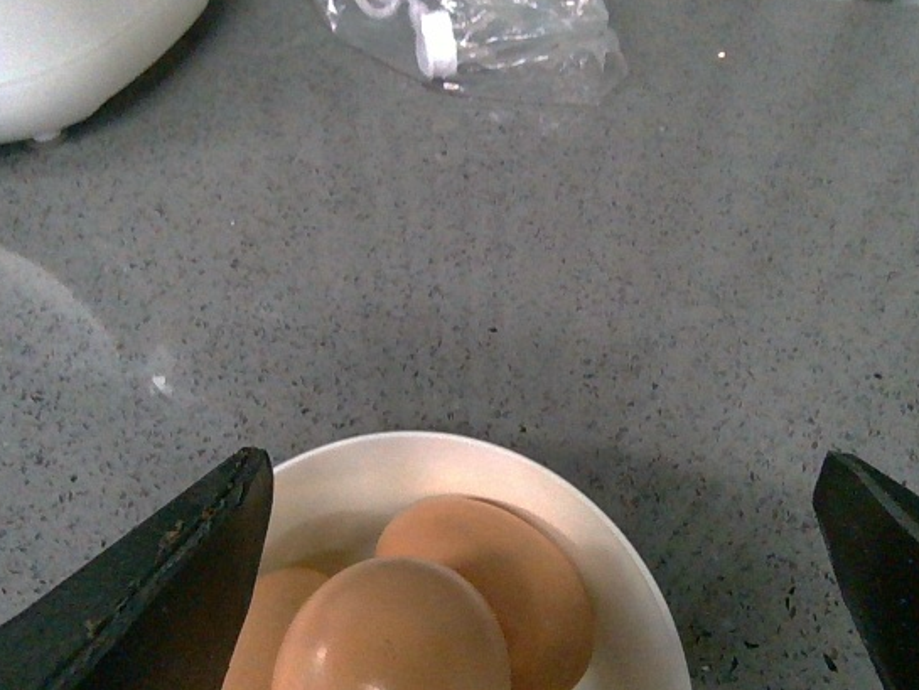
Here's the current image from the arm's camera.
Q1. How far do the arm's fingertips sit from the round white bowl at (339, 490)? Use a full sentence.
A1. The gap between the jaw tips and the round white bowl is about 82 millimetres.

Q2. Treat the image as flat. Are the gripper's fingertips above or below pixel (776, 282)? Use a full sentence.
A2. The gripper's fingertips appear below pixel (776, 282) in the image.

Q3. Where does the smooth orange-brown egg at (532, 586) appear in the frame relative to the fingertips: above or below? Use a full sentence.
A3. The smooth orange-brown egg at (532, 586) appears below the fingertips in the frame.

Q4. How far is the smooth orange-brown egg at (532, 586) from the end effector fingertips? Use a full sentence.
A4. From the fingertips, the distance to the smooth orange-brown egg at (532, 586) comes to 63 millimetres.

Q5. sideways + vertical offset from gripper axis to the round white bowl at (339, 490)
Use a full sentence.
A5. It's 43 millimetres to the left and 51 millimetres down in the gripper's frame.

